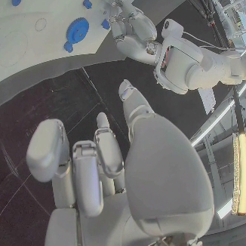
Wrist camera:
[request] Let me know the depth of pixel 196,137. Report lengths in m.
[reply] approx. 2.095 metres
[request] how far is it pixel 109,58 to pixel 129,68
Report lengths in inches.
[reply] approx. 17.0 inches
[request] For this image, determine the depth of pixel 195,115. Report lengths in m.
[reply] approx. 1.017 metres
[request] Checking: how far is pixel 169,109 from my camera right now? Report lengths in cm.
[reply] approx. 102.0 centimetres
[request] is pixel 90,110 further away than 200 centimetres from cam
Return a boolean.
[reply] false
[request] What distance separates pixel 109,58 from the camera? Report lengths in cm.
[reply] approx. 56.1 centimetres
